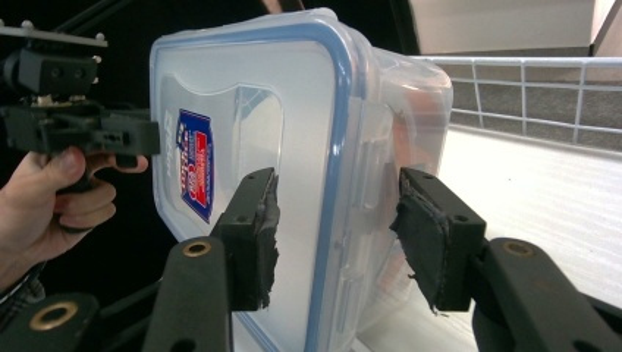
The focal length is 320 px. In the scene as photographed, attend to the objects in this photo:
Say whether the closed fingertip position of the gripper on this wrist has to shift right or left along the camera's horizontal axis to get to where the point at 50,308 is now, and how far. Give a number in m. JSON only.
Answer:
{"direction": "left", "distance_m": 0.052}

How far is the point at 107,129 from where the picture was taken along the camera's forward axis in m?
0.223

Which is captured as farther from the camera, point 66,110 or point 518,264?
point 66,110

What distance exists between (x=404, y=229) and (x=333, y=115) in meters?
0.043

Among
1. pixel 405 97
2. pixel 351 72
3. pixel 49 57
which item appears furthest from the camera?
pixel 49 57

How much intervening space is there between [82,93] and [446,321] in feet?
1.031

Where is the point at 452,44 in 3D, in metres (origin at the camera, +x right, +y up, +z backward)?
(0.754, 0.695, -1.683)

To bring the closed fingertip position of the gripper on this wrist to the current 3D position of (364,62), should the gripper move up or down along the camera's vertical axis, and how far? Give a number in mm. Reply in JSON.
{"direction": "up", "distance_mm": 37}

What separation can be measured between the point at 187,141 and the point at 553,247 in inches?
8.59

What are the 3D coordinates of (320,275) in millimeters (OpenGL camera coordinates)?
(3, -31, -100)

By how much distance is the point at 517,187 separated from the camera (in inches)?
6.84

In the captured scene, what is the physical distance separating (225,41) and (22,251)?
0.860 feet

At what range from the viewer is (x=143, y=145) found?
22.0 cm

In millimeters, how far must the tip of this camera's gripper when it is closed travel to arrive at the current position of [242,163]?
71

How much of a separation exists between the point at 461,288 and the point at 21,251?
0.341 metres

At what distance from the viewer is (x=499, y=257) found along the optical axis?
2.63 inches

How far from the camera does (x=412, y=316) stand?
0.146 m

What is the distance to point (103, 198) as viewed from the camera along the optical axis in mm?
283

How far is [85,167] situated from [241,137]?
188 millimetres

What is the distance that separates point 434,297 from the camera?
7.9 cm

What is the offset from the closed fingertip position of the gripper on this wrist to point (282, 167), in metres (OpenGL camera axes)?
(-0.020, 0.010, -0.012)

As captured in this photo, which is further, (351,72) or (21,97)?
(21,97)

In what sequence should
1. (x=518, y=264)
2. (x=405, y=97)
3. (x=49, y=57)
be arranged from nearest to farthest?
(x=518, y=264) < (x=405, y=97) < (x=49, y=57)

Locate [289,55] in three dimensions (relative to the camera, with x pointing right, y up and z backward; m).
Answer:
(-0.007, 0.039, -0.103)

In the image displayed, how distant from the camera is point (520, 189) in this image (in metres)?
0.172

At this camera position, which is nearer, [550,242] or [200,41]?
[550,242]

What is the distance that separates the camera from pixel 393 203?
0.385ft
